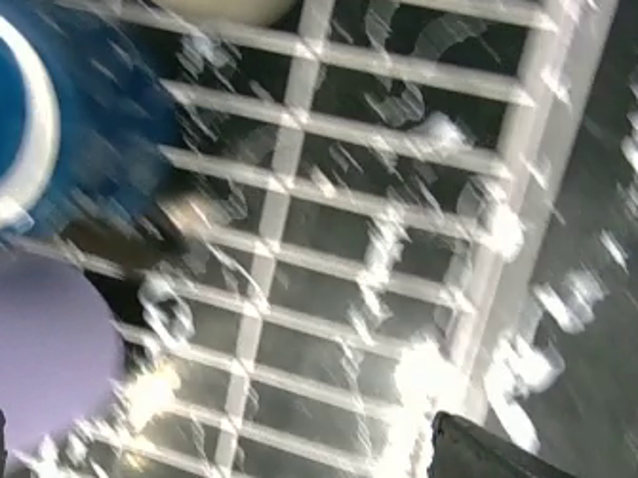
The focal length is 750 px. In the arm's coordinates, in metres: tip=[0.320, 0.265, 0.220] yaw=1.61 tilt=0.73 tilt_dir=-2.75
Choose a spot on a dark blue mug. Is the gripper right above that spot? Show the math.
Dark blue mug: at (12, 117)
Where the gripper would land: (350, 292)
Error right in the picture ≈ -0.088 m
Error up in the picture ≈ 0.071 m
Picture right, in the arm's axes = (cos(yaw), sin(yaw)) = (cos(1.61), sin(1.61)) = (-0.039, 0.999)
Picture up, in the arm's axes = (-sin(yaw), cos(yaw)) = (-0.999, -0.039)
Move = error right × picture right + error up × picture up = -0.088 × (-0.039, 0.999) + 0.071 × (-0.999, -0.039) = (-0.067, -0.091) m
Target = tip + move = (0.320, 0.265) + (-0.067, -0.091) = (0.253, 0.174) m
Distance to move = √((-0.067)² + (-0.091)²) = 0.113 m
Lined up (within 0.02 m)? 0.113 ≥ 0.02, so no
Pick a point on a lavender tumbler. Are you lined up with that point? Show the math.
Lavender tumbler: at (19, 338)
Where the gripper would land: (350, 292)
Error right in the picture ≈ -0.106 m
Error up in the picture ≈ -0.006 m
Picture right, in the arm's axes = (cos(yaw), sin(yaw)) = (cos(1.61), sin(1.61)) = (-0.039, 0.999)
Picture up, in the arm's axes = (-sin(yaw), cos(yaw)) = (-0.999, -0.039)
Move = error right × picture right + error up × picture up = -0.106 × (-0.039, 0.999) + (-0.006) × (-0.999, -0.039) = (0.010, -0.106) m
Target = tip + move = (0.320, 0.265) + (0.010, -0.106) = (0.330, 0.159) m
Distance to move = √(0.010² + (-0.106)²) = 0.106 m
Lined up (within 0.02 m)? 0.106 ≥ 0.02, so no
